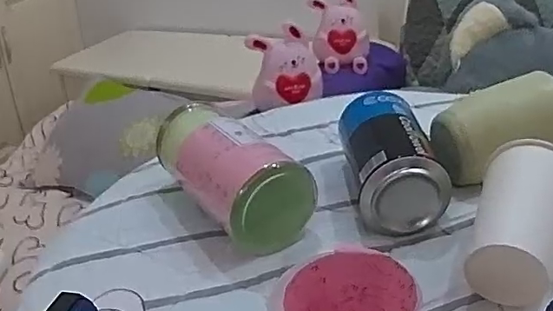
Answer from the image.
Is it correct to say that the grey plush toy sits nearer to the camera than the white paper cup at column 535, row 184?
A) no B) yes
A
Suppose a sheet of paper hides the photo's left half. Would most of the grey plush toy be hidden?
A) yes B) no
B
